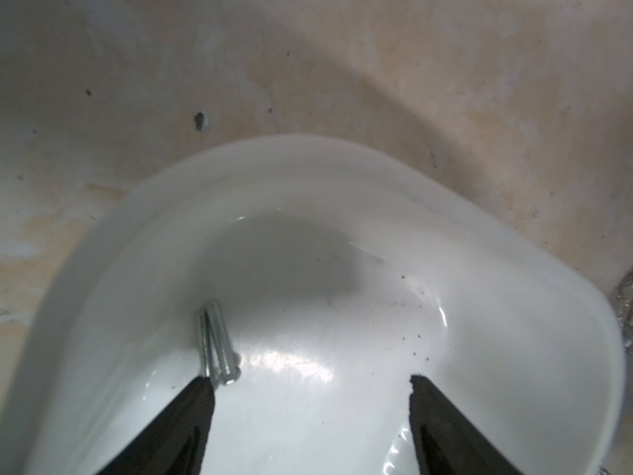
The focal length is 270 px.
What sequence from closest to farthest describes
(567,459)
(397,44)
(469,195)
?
(567,459) → (397,44) → (469,195)

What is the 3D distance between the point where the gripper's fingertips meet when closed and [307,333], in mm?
30

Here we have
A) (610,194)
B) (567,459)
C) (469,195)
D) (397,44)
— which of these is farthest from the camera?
(610,194)

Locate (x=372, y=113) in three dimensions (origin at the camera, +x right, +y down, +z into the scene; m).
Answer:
(0.025, -0.051, 0.117)

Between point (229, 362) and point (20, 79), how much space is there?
118mm

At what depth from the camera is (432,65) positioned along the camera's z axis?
4.78 inches

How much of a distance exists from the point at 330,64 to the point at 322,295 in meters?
0.09

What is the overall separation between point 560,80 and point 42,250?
247 mm

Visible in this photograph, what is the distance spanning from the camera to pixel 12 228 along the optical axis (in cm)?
9.0

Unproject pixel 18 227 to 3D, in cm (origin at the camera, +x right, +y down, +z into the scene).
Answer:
(-10.2, -0.3, 9.0)

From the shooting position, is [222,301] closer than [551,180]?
Yes

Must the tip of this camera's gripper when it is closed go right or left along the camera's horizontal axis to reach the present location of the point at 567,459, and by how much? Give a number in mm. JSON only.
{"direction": "right", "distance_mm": 85}

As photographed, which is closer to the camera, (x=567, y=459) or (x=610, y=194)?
(x=567, y=459)

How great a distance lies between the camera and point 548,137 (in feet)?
0.48

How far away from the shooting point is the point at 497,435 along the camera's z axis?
110 mm

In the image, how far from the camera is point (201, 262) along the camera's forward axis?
4.20 inches

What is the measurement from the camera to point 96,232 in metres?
0.10

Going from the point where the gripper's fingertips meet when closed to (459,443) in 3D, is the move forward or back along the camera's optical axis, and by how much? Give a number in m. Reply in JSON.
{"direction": "back", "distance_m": 0.030}

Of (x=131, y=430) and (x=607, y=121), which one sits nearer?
(x=131, y=430)

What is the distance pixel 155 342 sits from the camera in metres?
0.11

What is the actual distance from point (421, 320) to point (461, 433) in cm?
7.5

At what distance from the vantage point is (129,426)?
0.11 meters

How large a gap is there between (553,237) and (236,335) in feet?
0.61

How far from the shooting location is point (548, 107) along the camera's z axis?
0.14m

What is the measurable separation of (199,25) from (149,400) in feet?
0.45

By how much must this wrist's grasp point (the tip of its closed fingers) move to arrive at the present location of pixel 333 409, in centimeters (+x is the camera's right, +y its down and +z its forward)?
(0.8, 3.0, 3.8)

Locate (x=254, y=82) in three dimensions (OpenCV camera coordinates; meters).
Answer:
(-0.024, -0.056, 0.103)
